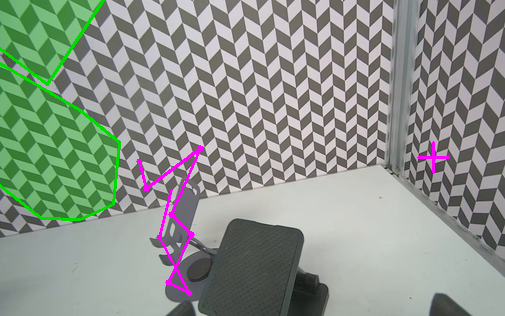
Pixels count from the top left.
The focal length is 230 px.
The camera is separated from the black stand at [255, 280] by 0.157 m.
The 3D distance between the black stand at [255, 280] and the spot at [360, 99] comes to 0.426 m.
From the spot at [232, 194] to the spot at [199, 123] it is 0.144 m.
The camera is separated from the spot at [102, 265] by 0.382 m.
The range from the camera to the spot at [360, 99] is 0.457 m.
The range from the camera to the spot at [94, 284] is 0.353 m.
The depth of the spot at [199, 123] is 0.487 m.
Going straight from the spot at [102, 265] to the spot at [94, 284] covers 0.032 m.
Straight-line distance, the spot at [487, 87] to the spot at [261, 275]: 0.364 m.
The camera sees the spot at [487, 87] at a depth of 0.253 m.
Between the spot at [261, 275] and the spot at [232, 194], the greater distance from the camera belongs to the spot at [232, 194].
